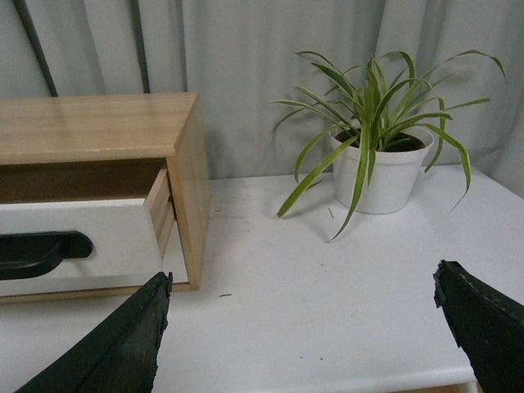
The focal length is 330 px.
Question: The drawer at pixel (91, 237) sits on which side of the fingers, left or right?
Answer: Left

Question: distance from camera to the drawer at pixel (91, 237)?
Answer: 11.2 inches

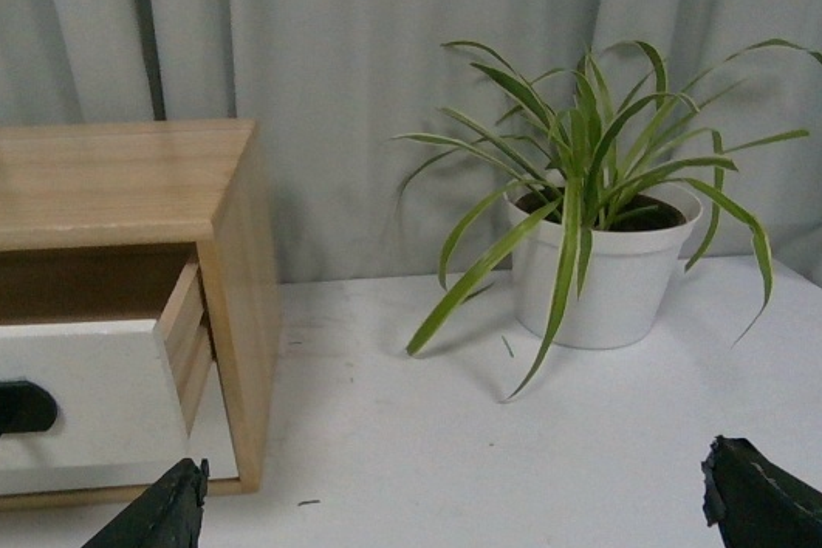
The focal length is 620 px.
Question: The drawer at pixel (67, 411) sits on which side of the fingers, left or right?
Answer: Left

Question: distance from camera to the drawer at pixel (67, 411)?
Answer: 11.4 inches

